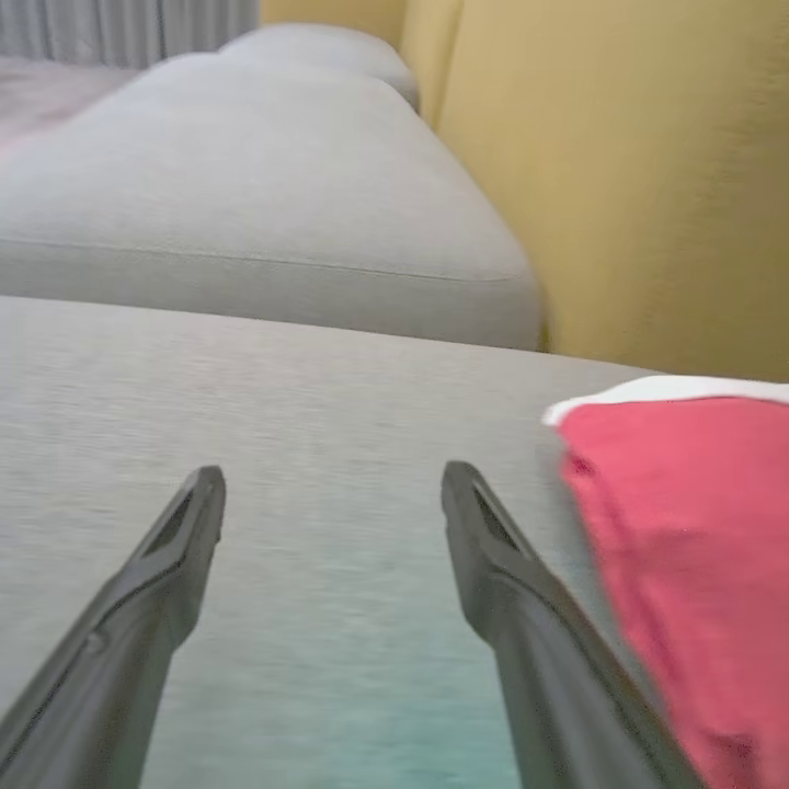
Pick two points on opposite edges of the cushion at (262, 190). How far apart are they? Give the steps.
Real span ~ 49.8 cm
Opposite edges: (9, 164), (498, 215)
Span in the image = sqrt((498 - 9)**2 + (215 - 164)**2) = 492 px
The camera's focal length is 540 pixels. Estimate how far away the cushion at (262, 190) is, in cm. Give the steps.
Depth = focal length * real span / span in the image = 540 * 49.8 / 492 = 54.7 cm
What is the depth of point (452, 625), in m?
0.159
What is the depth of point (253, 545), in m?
0.171
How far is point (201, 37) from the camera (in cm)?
288.8
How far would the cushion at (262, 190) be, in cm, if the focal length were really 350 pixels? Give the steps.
Depth = focal length * real span / span in the image = 350 * 49.8 / 492 = 35.4 cm
